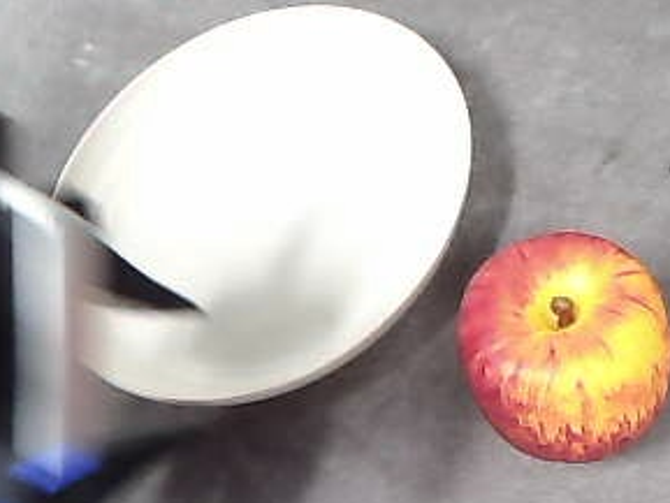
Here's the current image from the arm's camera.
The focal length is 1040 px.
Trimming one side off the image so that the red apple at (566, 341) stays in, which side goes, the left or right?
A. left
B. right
A. left
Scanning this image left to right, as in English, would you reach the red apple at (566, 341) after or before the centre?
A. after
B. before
A. after
